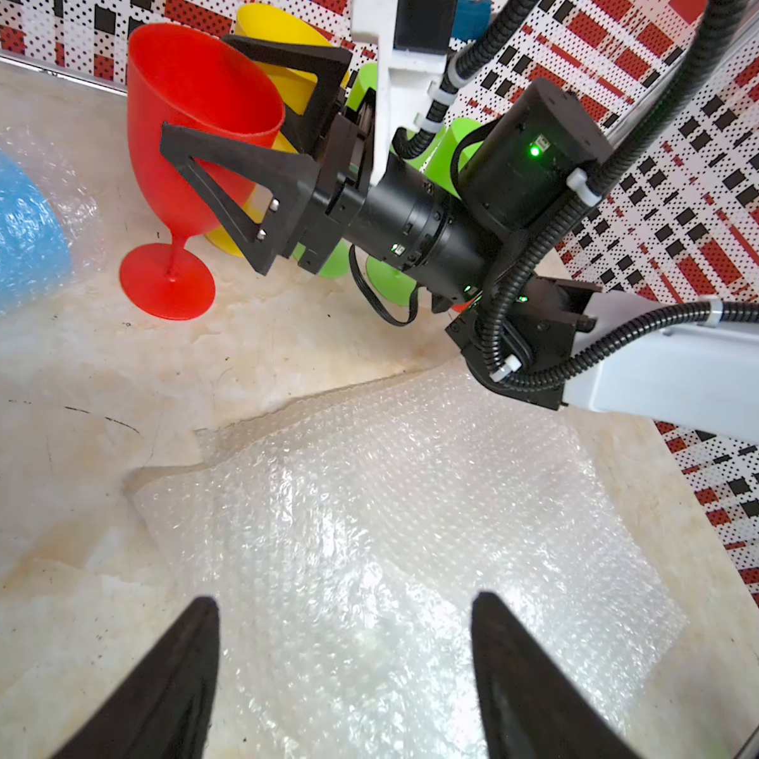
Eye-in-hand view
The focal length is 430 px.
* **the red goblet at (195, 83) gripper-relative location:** Left 3.6 inches, up 4.7 inches, forward 9.9 inches
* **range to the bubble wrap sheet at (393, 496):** 13.9 inches
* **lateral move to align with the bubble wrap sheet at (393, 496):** Right 1.7 inches
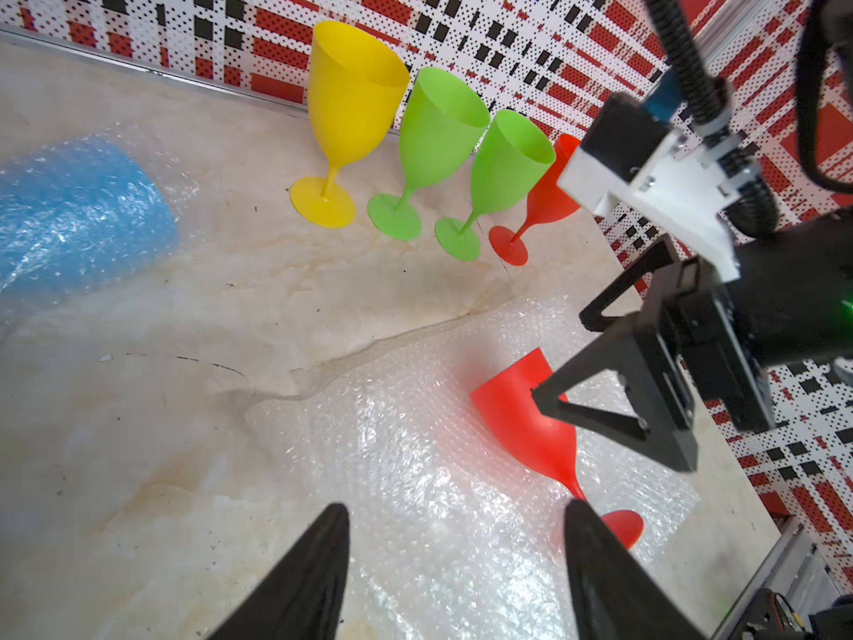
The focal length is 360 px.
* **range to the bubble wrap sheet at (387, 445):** 12.5 inches
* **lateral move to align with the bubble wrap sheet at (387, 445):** Left 2.3 inches
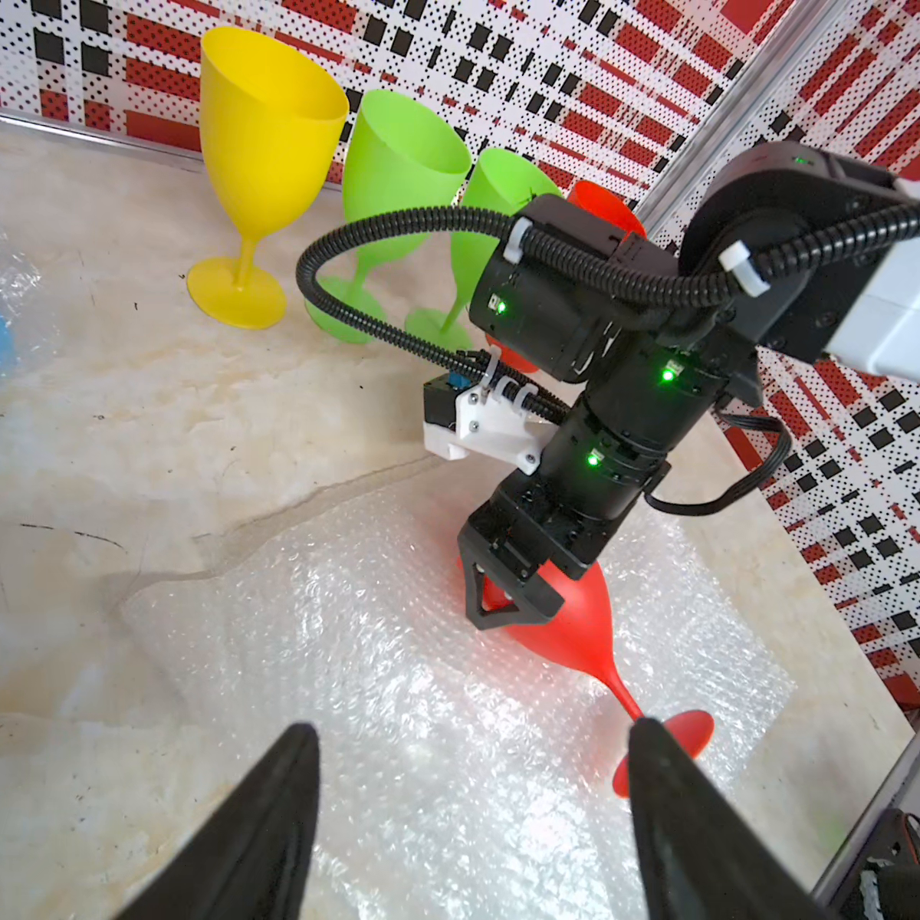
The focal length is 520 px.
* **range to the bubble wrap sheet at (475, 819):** 11.7 inches
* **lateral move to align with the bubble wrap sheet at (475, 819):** Right 0.1 inches
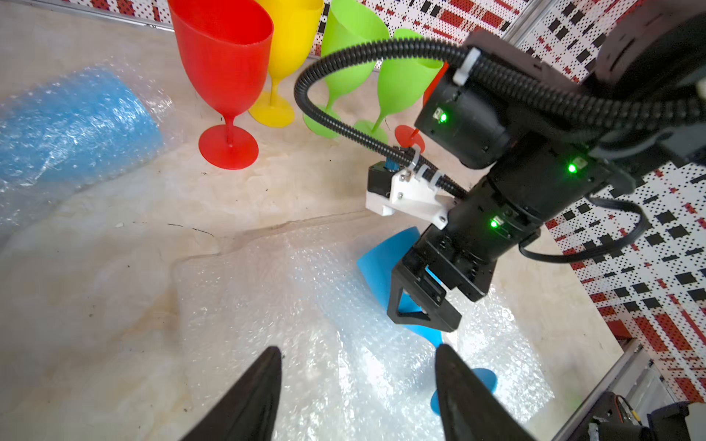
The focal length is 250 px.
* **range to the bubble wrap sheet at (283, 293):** 11.3 inches
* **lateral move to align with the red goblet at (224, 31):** Left 5.3 inches
